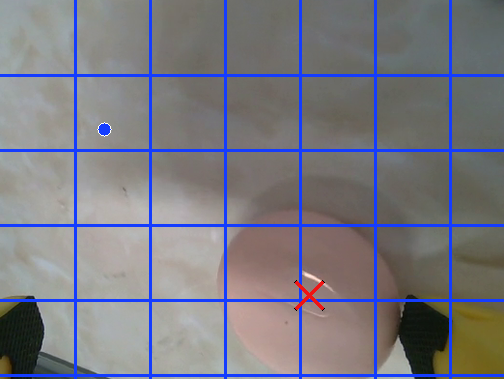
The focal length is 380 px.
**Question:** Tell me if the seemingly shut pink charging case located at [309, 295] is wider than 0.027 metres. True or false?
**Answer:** true

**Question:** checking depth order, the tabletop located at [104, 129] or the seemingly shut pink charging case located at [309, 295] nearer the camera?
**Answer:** the seemingly shut pink charging case

